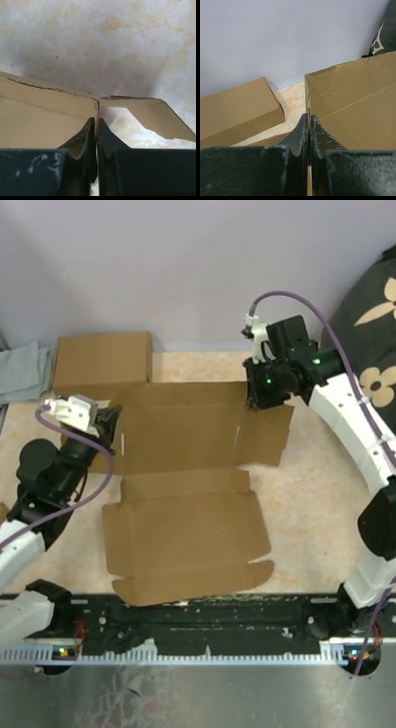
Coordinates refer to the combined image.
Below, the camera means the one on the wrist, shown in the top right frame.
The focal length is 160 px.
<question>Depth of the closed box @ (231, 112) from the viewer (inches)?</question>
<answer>roughly 19.2in</answer>
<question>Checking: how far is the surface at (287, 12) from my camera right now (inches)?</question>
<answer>roughly 20.1in</answer>
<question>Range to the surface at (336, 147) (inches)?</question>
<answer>roughly 3.1in</answer>
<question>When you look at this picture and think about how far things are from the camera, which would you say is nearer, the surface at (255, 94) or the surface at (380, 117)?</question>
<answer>the surface at (380, 117)</answer>
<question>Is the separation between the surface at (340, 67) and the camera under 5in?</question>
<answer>nope</answer>
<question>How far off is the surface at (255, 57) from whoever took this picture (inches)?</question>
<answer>roughly 22.3in</answer>
